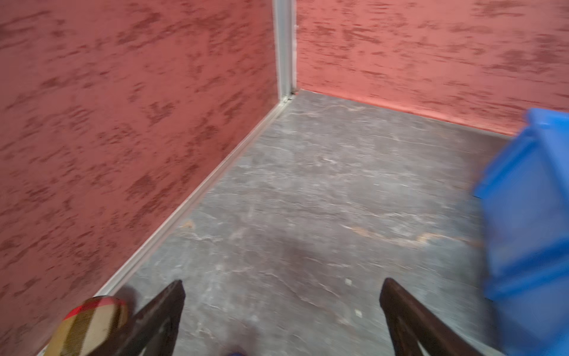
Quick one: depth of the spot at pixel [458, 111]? Roughly 0.411m.
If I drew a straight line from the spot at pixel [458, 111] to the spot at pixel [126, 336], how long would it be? Roughly 0.566m.
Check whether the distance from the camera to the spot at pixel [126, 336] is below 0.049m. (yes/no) No.
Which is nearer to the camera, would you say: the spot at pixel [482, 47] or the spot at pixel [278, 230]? The spot at pixel [278, 230].
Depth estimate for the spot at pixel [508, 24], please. Roughly 0.307m.
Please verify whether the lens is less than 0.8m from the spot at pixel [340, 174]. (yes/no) Yes.
